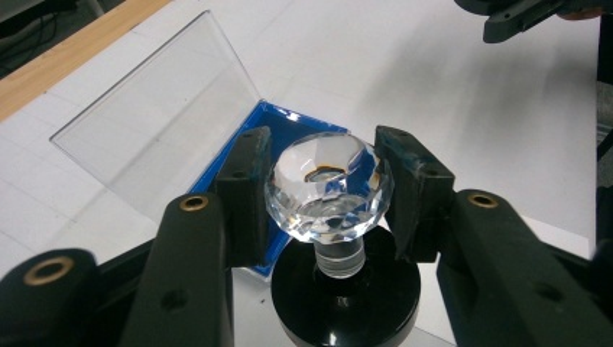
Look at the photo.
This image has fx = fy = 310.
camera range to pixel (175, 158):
25 cm.
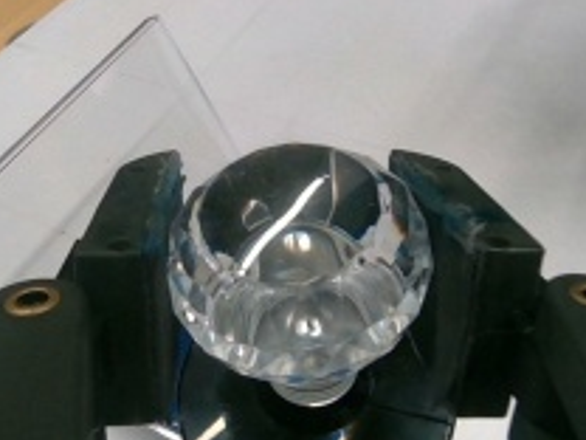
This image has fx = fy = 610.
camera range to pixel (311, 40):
40 cm.
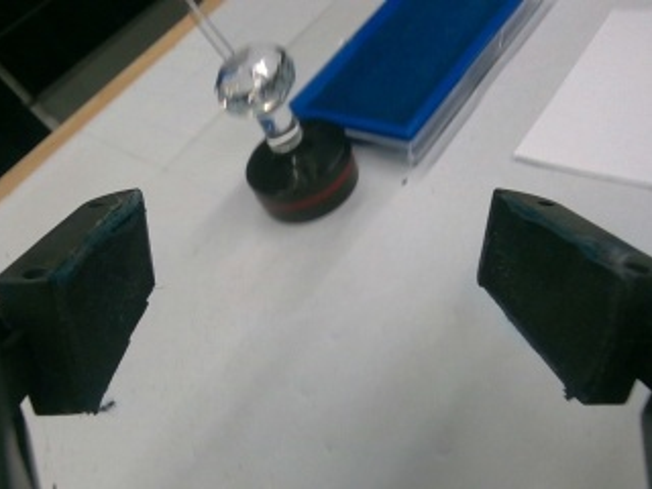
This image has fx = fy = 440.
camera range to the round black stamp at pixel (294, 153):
21 cm.
